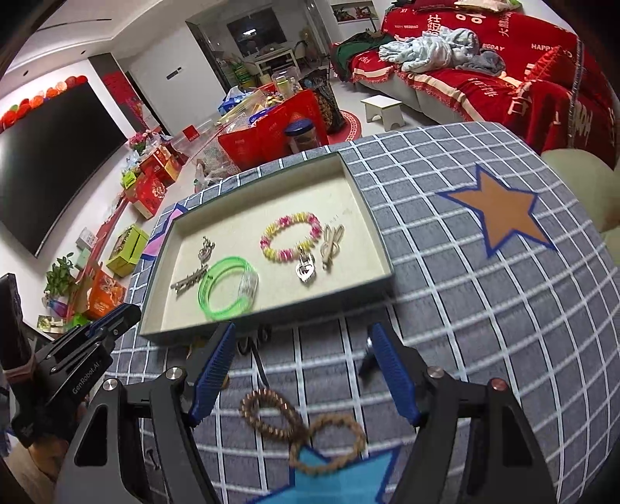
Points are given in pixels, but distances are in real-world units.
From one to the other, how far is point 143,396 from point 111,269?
1973 millimetres

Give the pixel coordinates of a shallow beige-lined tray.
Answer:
(360, 203)

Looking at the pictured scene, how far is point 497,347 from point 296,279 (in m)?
0.200

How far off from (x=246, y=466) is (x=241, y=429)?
0.120 ft

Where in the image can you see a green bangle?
(226, 288)

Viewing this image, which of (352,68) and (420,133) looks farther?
(352,68)

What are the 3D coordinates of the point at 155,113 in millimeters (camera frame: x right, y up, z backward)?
(-2860, 2946, -3250)

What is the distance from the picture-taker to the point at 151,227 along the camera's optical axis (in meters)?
1.760

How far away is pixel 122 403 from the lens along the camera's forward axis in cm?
5.5

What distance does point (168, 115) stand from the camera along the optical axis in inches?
133.19

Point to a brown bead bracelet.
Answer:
(300, 425)

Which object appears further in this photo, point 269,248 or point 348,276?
point 269,248

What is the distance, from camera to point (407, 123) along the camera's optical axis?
1353mm

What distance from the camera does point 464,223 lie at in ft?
0.690

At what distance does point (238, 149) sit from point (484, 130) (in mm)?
669

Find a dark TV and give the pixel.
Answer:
(50, 163)

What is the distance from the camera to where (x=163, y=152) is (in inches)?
82.03

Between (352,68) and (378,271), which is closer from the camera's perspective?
(378,271)

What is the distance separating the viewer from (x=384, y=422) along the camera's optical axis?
0.141 meters

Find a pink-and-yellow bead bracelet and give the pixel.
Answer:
(290, 236)

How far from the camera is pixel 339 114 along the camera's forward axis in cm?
79.3

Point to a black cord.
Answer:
(257,360)

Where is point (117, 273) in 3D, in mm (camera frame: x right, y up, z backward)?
(-1467, -66, -1456)
